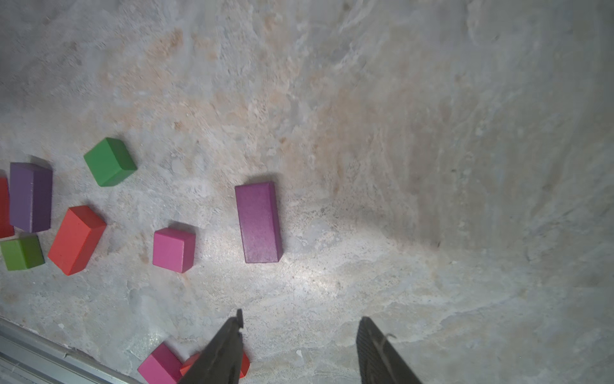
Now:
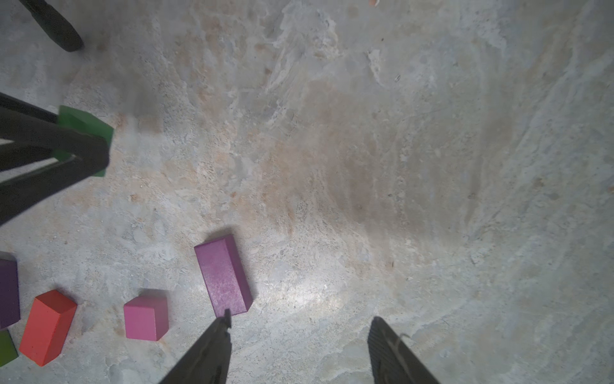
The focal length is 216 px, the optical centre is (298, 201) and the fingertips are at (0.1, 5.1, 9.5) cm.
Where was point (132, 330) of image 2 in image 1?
[158, 258]
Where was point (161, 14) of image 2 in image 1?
out of view
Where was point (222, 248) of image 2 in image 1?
[263, 194]
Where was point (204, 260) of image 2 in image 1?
[243, 202]
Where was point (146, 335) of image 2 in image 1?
[172, 265]
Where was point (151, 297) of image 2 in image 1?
[180, 231]
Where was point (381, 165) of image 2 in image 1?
[451, 136]
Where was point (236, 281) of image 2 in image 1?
[272, 229]
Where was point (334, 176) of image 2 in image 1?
[396, 139]
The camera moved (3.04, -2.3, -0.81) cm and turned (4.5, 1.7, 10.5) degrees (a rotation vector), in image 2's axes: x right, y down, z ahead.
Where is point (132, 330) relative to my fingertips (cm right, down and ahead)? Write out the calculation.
Same point in image 1: (158, 258)
Lens distortion: small
Without the rotation = (158, 258) rotated by (-4.5, -1.7, -10.5) degrees = (160, 305)
Parallax in x = 160 - 132 = 28 px
Pixels from centre = 160 - 298 = -138 px
Depth = (focal length × move right - pixels from centre × move ahead) / parallax = (216 × 3.04 - (-138) × (-0.81)) / 28 = (656.64 - 111.78) / 28 = 544.86 / 28 = 19.5 cm
Right of the camera ≈ -15.0 cm
Down from the camera ≈ 10.9 cm
Offset = (right, down, depth) - fingertips = (-15.0, 10.9, 19.5) - (0.1, 5.1, 9.5) = (-15.1, 5.8, 10.0) cm
Is that point where the fingertips would close? no
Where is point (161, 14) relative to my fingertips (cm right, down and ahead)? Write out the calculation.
Same point in image 1: out of view, so can't triangulate
Depth ≈ 17.9 cm
Right of the camera ≈ -11.4 cm
Down from the camera ≈ -14.5 cm
Offset = (right, down, depth) - fingertips = (-11.4, -14.5, 17.9) - (0.1, 5.1, 9.5) = (-11.5, -19.6, 8.4) cm
Is that point where the fingertips would close? no
